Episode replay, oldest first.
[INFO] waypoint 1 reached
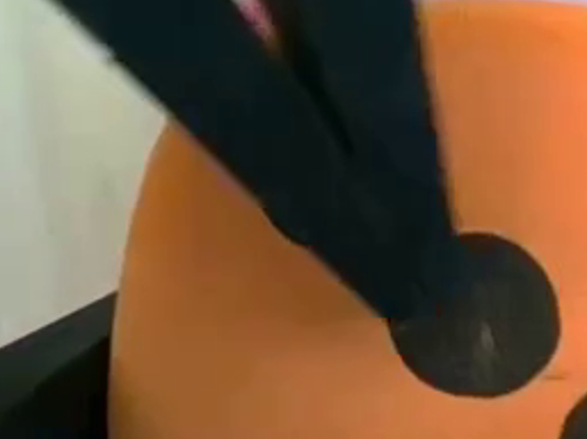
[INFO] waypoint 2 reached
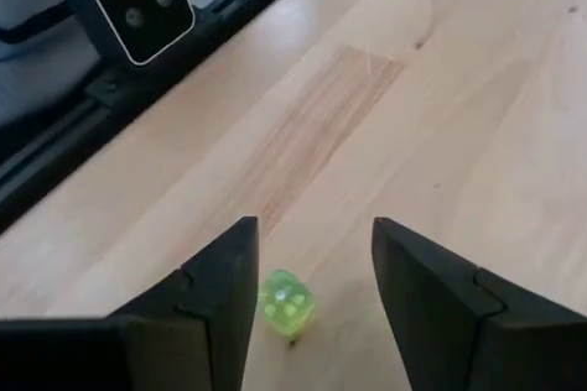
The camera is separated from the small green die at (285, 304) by 12 cm.
